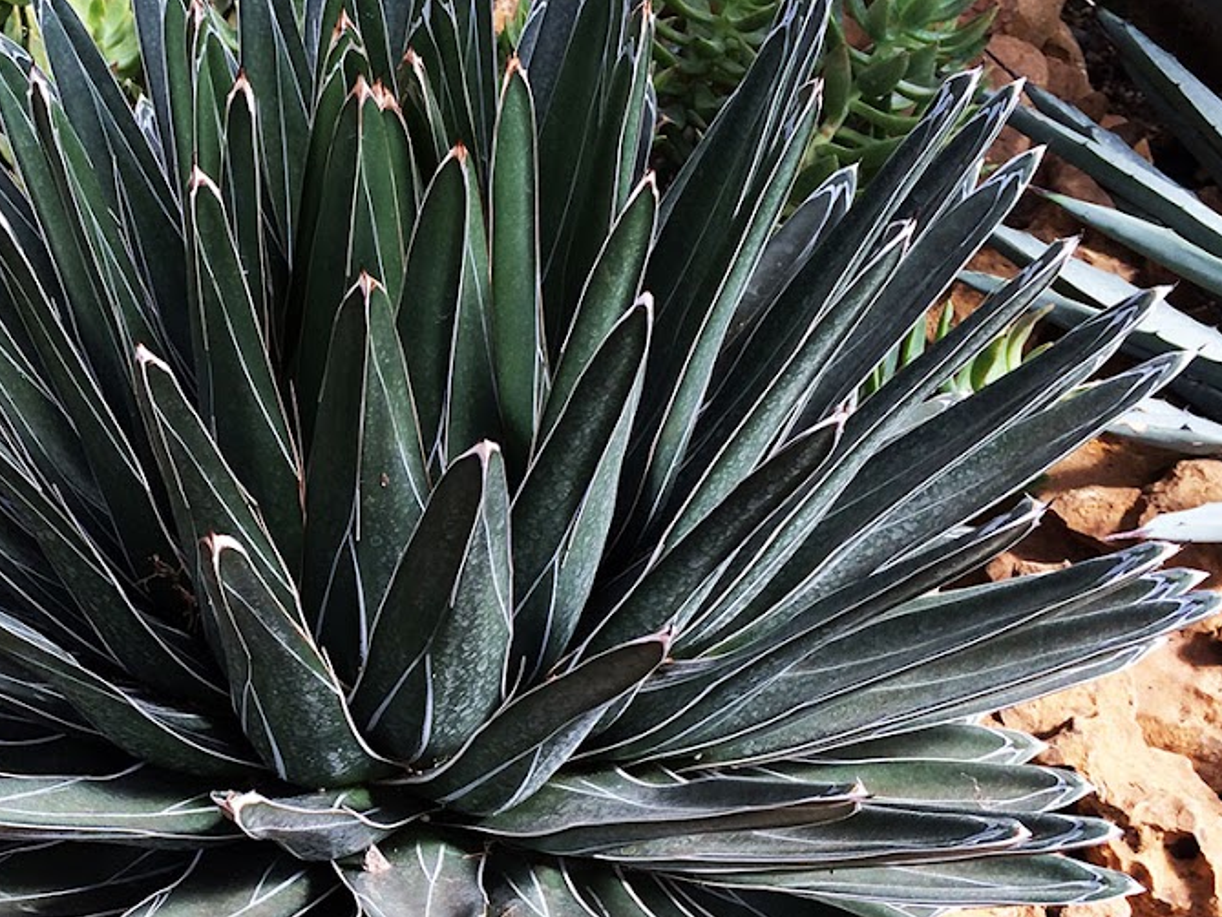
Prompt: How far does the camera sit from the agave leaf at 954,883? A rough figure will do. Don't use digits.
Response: sixty centimetres

